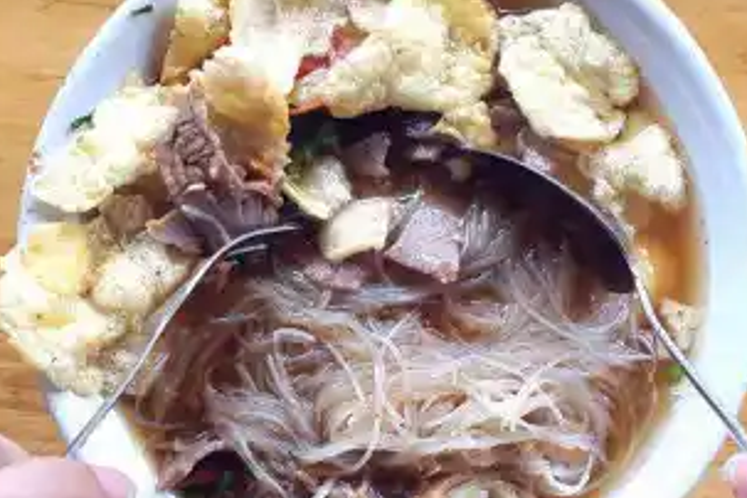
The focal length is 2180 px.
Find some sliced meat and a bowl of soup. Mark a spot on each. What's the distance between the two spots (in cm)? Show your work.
Sliced meat: pixel (195, 154), depth: about 50.9 cm
Bowl of soup: pixel (395, 272), depth: about 54.6 cm
Gap across the image: about 5.4 cm
Depth gap = 54.6 - 50.9 = 3.7 cm
Straight-line distance = sqrt(gap across the image^2 + depth gap^2) = sqrt(5.4^2 + 3.7^2) = 6.5 cm
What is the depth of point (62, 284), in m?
0.512
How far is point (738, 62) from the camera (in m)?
0.588
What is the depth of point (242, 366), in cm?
54.7
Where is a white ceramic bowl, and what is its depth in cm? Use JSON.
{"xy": [716, 341], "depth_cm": 52.9}
